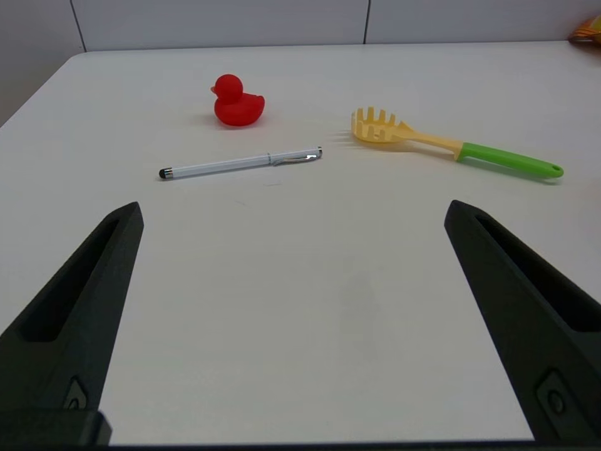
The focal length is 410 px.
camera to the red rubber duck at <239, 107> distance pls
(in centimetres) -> about 39.0 centimetres
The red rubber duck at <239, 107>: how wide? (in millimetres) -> about 35 millimetres
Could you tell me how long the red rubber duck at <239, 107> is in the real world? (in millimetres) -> about 52 millimetres
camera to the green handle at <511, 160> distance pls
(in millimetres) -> about 324 millimetres
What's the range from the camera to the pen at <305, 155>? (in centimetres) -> about 35.0 centimetres
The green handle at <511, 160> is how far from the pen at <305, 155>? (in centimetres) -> about 16.7 centimetres
